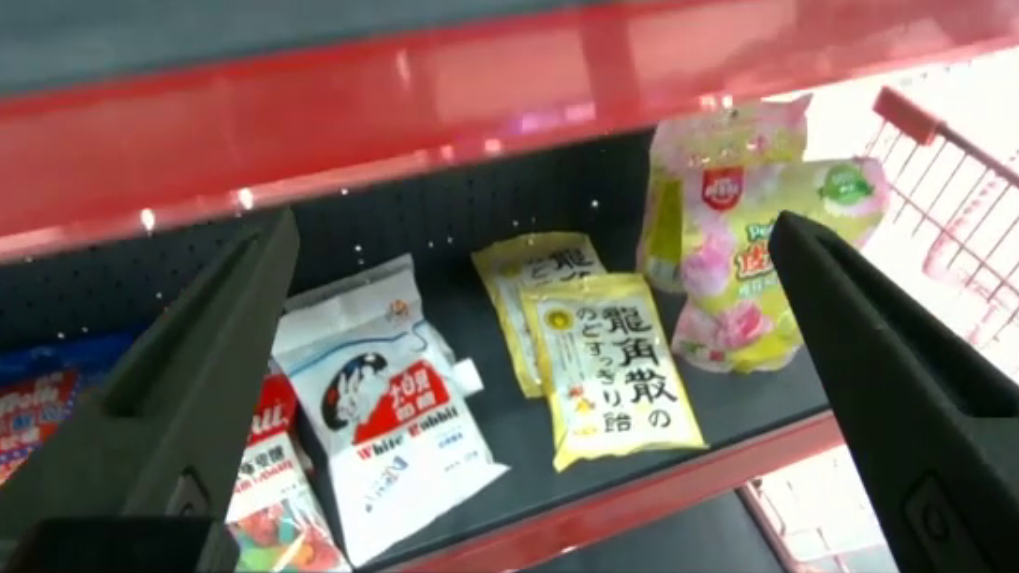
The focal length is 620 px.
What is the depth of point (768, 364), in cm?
57.7
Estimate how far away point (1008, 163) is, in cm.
47.3
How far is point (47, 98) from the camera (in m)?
0.162
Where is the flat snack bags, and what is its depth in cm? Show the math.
Position in the image: (615, 369)
Opposite edges: (544, 381), (670, 356)
Apparent span = sqrt((670 - 544)^2 + (381 - 356)^2) = 128 px
True span ≈ 12.4 cm
Depth = focal length * true span / apparent span = 620 * 12.4 / 128 = 60.1 cm
